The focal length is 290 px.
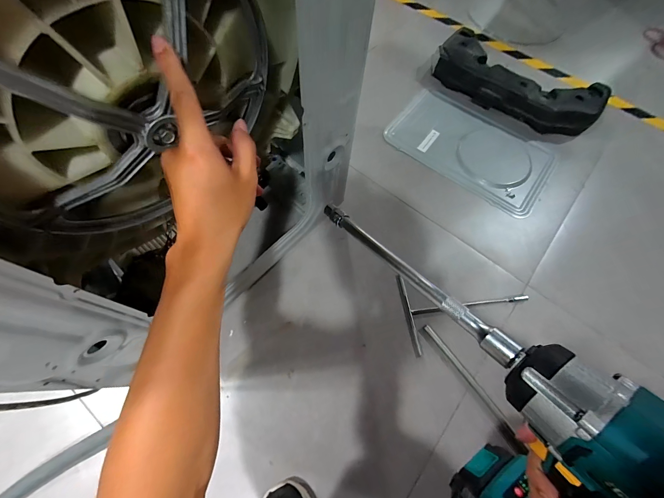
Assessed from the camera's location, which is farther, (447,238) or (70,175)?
(447,238)

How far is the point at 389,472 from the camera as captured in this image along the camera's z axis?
541 millimetres

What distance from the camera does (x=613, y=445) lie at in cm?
15.6

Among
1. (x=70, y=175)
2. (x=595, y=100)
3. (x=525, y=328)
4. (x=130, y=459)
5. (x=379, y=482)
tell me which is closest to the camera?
(x=130, y=459)

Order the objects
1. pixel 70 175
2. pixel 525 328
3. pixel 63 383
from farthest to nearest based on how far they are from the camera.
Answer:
pixel 525 328
pixel 63 383
pixel 70 175

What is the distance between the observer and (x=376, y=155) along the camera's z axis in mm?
789

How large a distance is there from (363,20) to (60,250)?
0.42 m

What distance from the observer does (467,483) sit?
306 mm

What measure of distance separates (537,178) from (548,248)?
0.20m

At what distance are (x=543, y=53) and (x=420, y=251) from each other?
3.467 feet

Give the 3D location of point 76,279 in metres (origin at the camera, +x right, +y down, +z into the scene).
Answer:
(-0.338, 0.041, 0.384)

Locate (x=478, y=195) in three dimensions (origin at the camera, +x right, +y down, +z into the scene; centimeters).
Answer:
(39.1, -14.1, 78.3)

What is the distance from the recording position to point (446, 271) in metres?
0.71

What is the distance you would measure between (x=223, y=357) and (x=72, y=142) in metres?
0.49

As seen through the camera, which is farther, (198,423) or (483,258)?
(483,258)

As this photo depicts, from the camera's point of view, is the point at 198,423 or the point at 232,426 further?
the point at 232,426

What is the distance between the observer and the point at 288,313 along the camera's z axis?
2.106 feet

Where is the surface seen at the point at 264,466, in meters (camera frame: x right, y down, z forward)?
(-0.123, 0.400, 0.534)

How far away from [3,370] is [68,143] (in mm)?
223

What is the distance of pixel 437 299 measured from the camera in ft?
0.88

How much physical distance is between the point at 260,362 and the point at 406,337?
314mm

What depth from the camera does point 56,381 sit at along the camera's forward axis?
1.195 ft

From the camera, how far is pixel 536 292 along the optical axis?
678 millimetres
